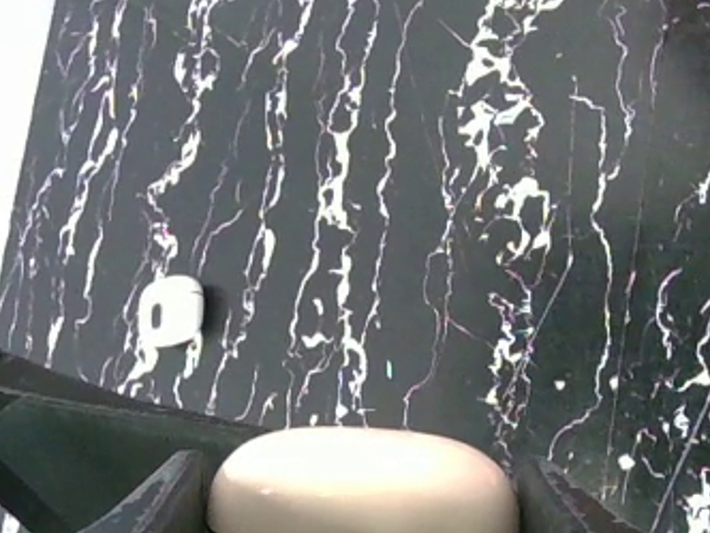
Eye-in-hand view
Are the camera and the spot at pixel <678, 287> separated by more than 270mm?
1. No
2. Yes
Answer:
2
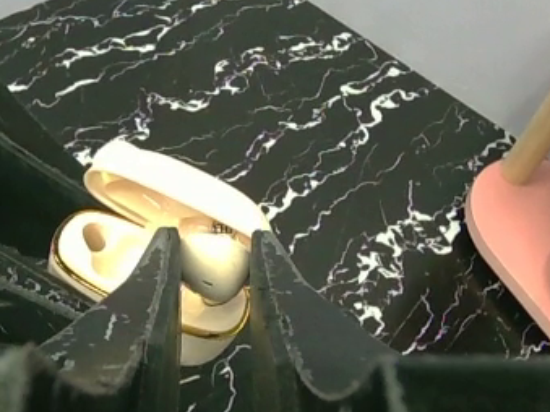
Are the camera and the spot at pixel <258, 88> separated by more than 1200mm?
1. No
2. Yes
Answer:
1
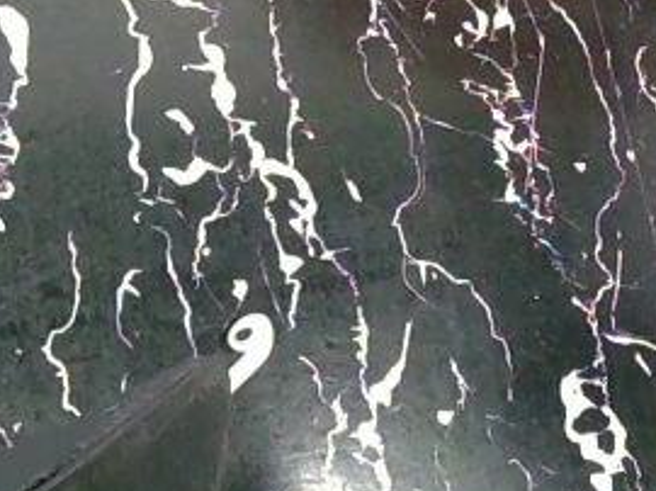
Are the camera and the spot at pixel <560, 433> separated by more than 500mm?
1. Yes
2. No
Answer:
2
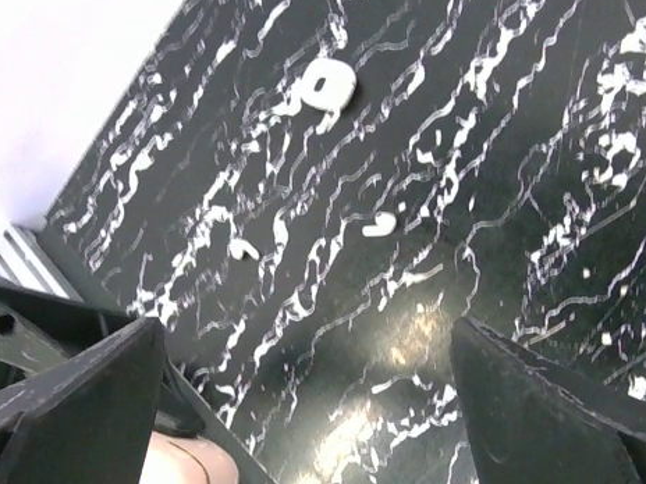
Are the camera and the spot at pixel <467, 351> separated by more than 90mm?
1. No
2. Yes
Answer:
2
